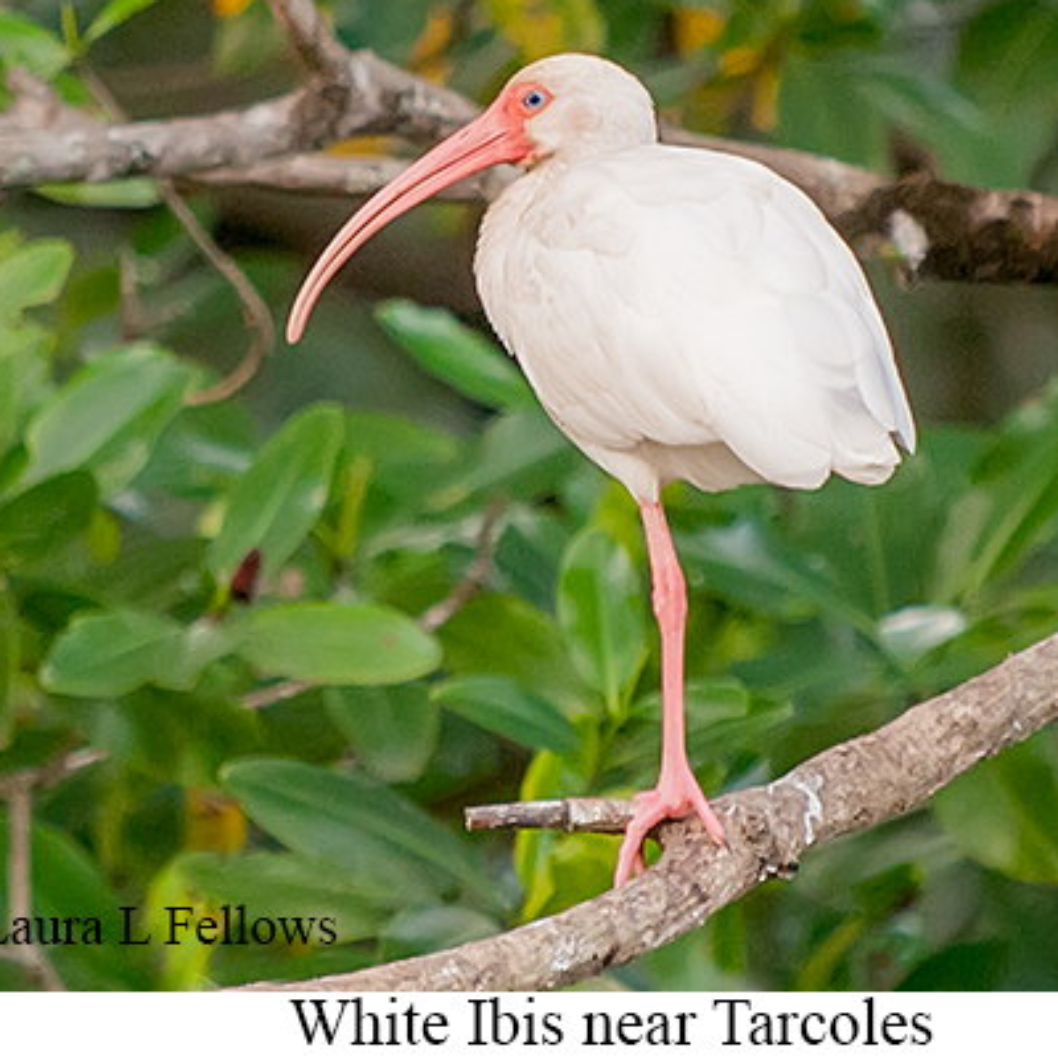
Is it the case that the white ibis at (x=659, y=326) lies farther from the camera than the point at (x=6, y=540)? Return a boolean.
false
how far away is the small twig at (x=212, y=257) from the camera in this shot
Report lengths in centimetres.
163.9 centimetres
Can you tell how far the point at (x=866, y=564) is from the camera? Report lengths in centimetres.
162.0 centimetres
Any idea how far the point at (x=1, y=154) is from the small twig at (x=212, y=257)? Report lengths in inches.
8.9 inches
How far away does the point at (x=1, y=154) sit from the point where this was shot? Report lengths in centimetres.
142.9 centimetres
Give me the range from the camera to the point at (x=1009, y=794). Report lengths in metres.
1.541 metres
